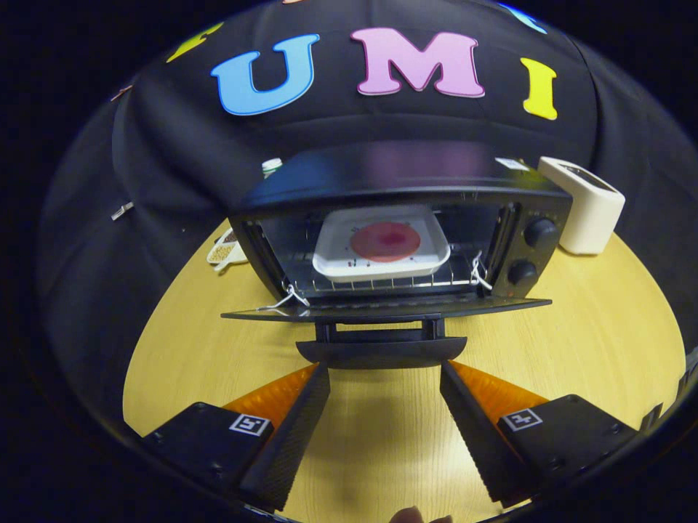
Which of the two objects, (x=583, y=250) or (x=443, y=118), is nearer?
(x=583, y=250)

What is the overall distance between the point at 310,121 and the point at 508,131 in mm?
608

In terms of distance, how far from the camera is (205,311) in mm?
376

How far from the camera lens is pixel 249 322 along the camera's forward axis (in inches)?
13.28

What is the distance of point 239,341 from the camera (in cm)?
31.0

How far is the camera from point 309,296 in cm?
29.3

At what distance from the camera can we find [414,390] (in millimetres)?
211

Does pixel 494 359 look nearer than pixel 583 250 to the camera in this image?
Yes

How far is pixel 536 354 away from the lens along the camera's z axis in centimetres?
19.8

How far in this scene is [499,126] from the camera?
0.509 metres

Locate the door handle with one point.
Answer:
(382, 351)

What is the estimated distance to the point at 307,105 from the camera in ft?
1.757

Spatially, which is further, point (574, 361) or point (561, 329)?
point (561, 329)

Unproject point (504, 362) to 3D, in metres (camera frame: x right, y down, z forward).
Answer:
(0.175, 0.133, 0.207)

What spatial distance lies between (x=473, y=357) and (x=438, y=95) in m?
0.728

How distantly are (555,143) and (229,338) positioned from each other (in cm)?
110.3

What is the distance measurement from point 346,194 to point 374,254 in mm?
123

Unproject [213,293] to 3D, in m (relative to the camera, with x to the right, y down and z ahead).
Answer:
(-0.271, 0.068, 0.414)
